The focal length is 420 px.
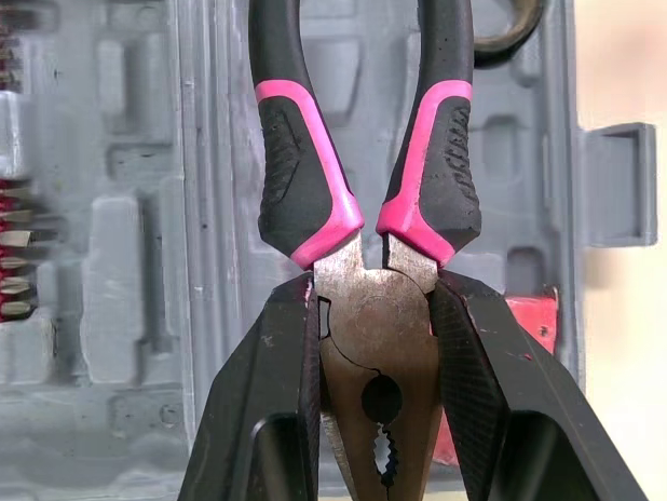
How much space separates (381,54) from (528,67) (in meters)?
0.05

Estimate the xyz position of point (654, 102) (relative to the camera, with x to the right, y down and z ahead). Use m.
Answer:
(0.120, -0.055, 0.157)

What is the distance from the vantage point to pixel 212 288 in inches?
5.57

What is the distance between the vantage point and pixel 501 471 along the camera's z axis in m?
0.06

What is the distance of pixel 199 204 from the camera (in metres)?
0.14

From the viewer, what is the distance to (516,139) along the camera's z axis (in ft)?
0.50

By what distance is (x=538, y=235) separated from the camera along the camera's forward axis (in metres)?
0.15

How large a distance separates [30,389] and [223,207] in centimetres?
9.1

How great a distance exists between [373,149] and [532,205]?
6.0cm

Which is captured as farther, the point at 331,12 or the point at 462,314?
the point at 331,12

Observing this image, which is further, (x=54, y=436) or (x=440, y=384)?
(x=54, y=436)

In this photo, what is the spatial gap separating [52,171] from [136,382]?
0.08m

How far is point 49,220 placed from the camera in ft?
0.49

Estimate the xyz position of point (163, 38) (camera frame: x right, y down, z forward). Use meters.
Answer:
(-0.060, -0.075, 0.149)

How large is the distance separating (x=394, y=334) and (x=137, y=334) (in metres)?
0.10

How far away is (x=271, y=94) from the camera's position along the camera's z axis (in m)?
0.09

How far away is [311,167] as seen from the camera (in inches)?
3.43

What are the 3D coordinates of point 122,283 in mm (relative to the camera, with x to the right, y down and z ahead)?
(-71, 11, 143)

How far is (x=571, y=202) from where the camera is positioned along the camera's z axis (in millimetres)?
141

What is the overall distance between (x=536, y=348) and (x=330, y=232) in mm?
43

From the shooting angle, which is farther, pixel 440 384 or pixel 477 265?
pixel 477 265
